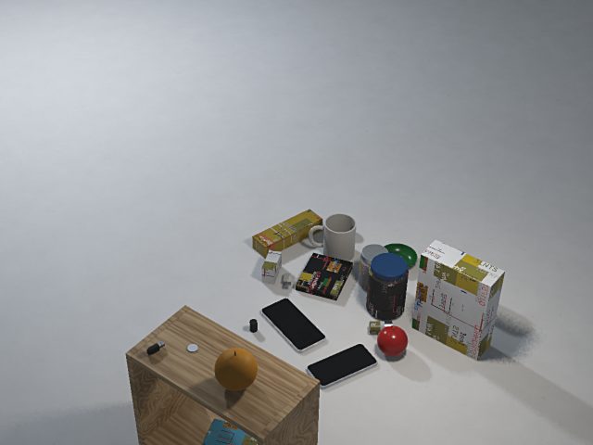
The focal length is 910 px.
Q: Tell me the distance from the viewpoint to the box @ x=286, y=233. (Unit: metres)
A: 2.21 m
Q: What distance separates the box @ x=286, y=233 from the point at x=334, y=224 (metres)?
A: 0.12 m
Q: Compute the depth of the point at x=371, y=259 in camera coordinates. (Unit: metres)
A: 2.05 m
